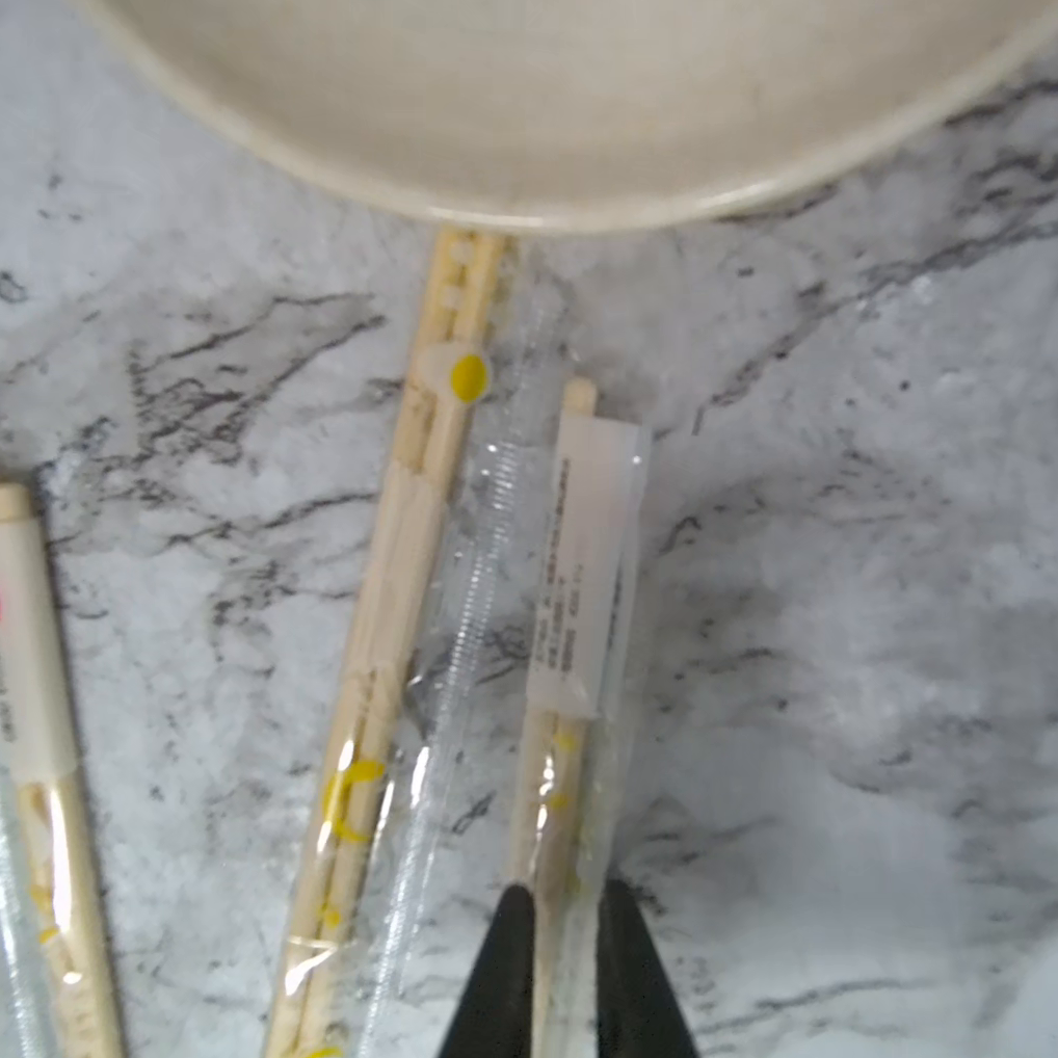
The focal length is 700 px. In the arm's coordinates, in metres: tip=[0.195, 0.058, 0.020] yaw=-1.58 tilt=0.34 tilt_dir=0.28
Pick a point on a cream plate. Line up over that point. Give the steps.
Cream plate: pixel (484, 77)
Where the gripper would land: (580, 873)
Error right in the picture ≈ -0.013 m
Error up in the picture ≈ 0.105 m
Picture right, in the arm's axes = (cos(yaw), sin(yaw)) = (cos(-1.58), sin(-1.58)) = (-0.009, -1.000)
Picture up, in the arm's axes = (-sin(yaw), cos(yaw)) = (1.000, -0.009)
Move = error right × picture right + error up × picture up = -0.013 × (-0.009, -1.000) + 0.105 × (1.000, -0.009) = (0.105, 0.012) m
New position = tip + move = (0.195, 0.058) + (0.105, 0.012) = (0.300, 0.070) m
Length of the move = √(0.105² + 0.012²) = 0.106 m
Lined up already (within 0.02 m)? 0.106 ≥ 0.02, so no
